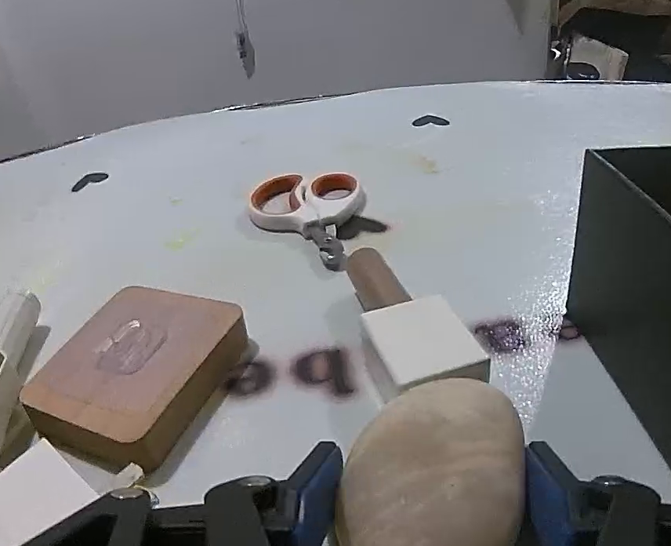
Relative to the camera, the spot at (24, 46) sits at a depth of 93.3 centimetres.
In the comparison between the spot at (357, 544) and the spot at (398, 111), the closer to the camera is the spot at (357, 544).
The spot at (296, 528) and the spot at (569, 71) sit about 112.8 centimetres from each other.
In this photo, of the spot at (296, 528) and the spot at (260, 300), the more distant one is the spot at (260, 300).
The estimated distance from the spot at (357, 544) to the spot at (260, 300) is 14.5 centimetres.
The distance from the spot at (252, 434) to the spot at (24, 46) is 105.6 centimetres.
The camera sees the spot at (569, 71) at a depth of 103.0 centimetres.
The camera's distance to the spot at (252, 434) comes out to 18.5 centimetres.
